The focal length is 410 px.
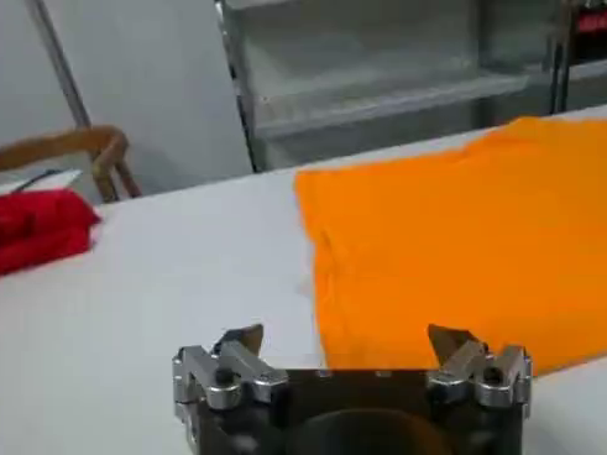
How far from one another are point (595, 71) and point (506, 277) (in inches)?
51.88

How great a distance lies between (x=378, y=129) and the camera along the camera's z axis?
1.64m

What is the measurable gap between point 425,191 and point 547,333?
265 mm

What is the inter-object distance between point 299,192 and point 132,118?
4.718 ft

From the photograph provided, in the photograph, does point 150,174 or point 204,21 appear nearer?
point 204,21

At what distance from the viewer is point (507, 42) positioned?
1.39 m

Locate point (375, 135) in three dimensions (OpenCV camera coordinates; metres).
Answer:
(0.293, -0.374, 1.651)

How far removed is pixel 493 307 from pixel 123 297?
0.34 meters

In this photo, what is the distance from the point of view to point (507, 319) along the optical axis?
0.954 feet

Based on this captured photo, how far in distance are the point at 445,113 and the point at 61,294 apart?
155.7cm

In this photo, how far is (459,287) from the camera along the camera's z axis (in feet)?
1.09

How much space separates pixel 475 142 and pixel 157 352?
515mm

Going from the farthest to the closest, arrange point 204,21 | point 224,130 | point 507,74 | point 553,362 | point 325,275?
point 224,130 > point 204,21 > point 507,74 > point 325,275 > point 553,362

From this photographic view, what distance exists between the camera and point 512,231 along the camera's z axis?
393 millimetres

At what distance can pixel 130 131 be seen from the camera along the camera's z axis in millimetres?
1772

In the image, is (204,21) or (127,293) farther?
(204,21)

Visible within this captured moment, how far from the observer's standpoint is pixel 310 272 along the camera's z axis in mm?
396

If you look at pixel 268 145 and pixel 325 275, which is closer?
pixel 325 275

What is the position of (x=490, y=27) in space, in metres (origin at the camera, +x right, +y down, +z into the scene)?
(0.683, -0.730, 1.461)

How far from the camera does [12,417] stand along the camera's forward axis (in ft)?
0.98

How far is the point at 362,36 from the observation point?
1519 millimetres

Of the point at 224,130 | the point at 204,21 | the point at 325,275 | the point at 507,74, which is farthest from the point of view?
the point at 224,130

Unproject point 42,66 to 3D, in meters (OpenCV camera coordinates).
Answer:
(-1.026, -0.636, 1.649)
